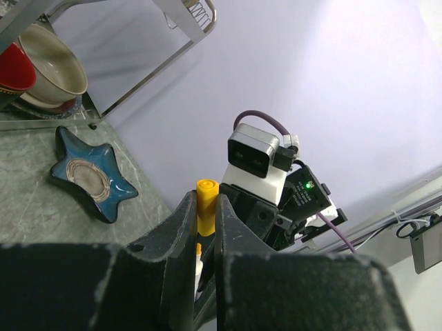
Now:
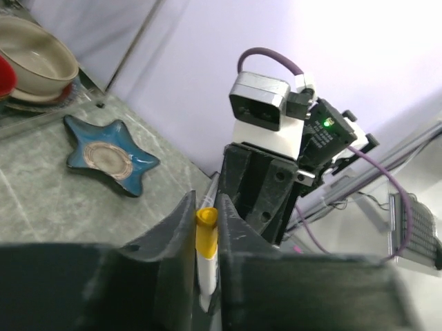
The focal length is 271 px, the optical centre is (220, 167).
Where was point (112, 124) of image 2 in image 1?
[101, 146]
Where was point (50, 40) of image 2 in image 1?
[68, 56]
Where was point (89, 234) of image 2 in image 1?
hidden
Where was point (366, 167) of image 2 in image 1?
[327, 241]
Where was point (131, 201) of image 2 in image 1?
[101, 226]
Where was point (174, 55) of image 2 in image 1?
[175, 100]
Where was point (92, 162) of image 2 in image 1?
[73, 178]
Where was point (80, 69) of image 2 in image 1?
[86, 89]
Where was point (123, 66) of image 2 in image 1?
[127, 97]
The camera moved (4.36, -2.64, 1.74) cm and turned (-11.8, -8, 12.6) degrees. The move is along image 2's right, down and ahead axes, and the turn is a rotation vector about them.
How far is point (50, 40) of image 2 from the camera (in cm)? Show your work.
Match in image 1: (68, 56)
Lens distortion: small
Without the rotation = (68, 56) rotated by (11.8, 8, -12.6) degrees = (76, 30)
Disparity in x = 76 - 50 = 26 px
Pixels from centre = 76 - 220 = -144 px
Depth = (focal length · move right - pixels from centre · move ahead) / disparity = (271 · 4.36 - (-144) · 1.74) / 26 = (1181.56 - (-250.56)) / 26 = 1432.12 / 26 = 55.1 cm
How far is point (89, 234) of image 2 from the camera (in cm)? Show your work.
Match in image 1: hidden, so can't triangulate
Depth by eye ≈ 45.1 cm
